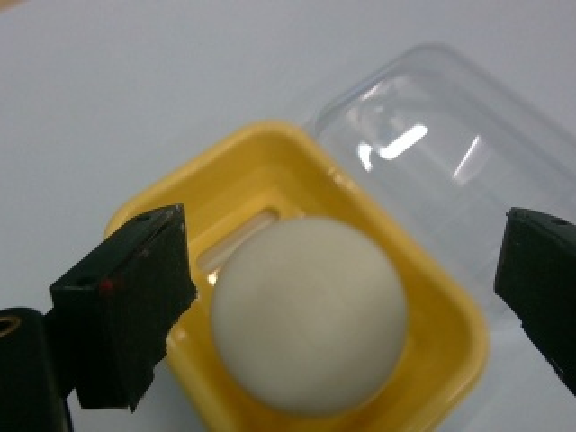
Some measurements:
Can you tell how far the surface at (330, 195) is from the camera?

roughly 0.165 meters

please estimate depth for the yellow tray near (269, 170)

roughly 0.178 meters

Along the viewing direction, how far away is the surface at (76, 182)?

roughly 0.202 meters

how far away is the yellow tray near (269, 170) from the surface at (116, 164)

roughly 0.084 meters

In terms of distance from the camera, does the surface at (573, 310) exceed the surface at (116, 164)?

no

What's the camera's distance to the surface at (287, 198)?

roughly 0.181 meters

